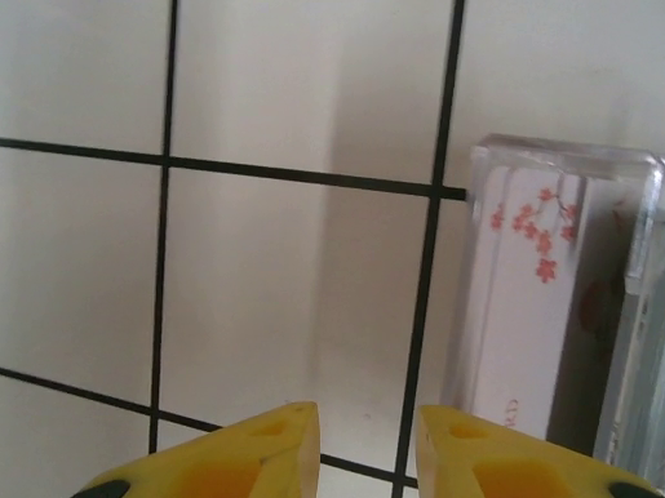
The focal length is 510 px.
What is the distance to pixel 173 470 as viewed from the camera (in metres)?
0.069

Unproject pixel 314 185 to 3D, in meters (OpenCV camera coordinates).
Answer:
(-0.006, -0.022, 0.173)

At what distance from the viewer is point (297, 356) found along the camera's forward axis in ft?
0.601

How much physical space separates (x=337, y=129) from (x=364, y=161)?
1.4 cm

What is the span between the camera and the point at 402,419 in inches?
6.82

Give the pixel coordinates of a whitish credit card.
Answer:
[522, 303]

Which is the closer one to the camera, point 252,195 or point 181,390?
point 252,195

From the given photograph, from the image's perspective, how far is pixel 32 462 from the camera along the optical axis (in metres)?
0.233

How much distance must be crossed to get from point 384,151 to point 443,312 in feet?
0.182

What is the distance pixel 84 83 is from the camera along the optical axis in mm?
198

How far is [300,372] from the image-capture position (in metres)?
0.184

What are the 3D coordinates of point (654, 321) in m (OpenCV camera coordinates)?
(0.092, 0.021, 0.140)

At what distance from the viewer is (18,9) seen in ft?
0.670

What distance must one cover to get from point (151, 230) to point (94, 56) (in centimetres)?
6.9

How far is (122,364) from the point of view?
0.210 meters

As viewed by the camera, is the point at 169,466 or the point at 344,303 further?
the point at 344,303

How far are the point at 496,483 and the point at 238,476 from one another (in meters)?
0.036

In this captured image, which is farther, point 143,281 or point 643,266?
point 143,281
